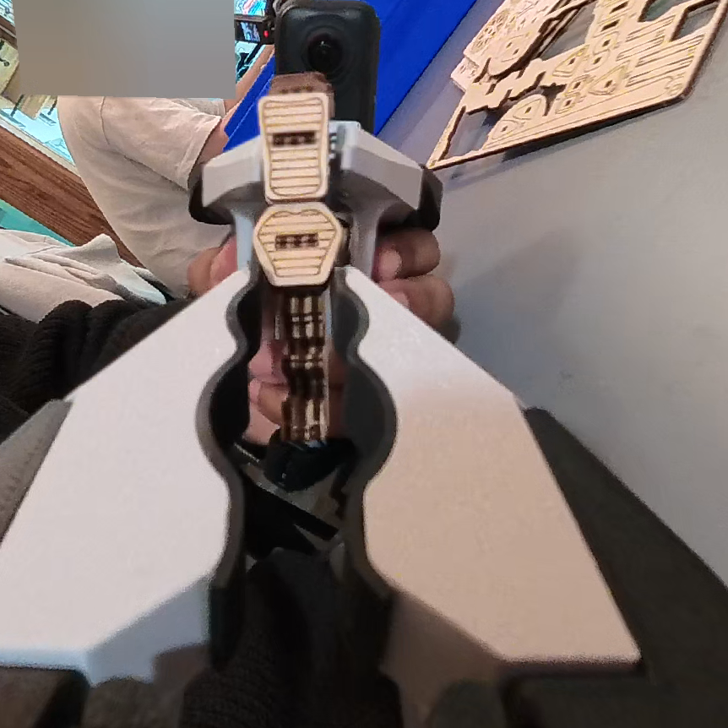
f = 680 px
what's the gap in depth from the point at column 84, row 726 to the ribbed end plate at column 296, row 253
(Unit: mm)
About 81 mm.
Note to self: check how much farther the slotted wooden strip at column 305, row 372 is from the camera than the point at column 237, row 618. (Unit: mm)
About 67 mm.
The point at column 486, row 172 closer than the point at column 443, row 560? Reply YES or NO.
NO.
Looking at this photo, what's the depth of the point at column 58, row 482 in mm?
About 79 mm.
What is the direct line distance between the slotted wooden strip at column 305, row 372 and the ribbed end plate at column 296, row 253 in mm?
About 25 mm.
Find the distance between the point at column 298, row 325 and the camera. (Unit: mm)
About 144 mm.
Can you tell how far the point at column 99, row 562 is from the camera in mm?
About 71 mm.
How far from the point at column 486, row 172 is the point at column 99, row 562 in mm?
About 324 mm.
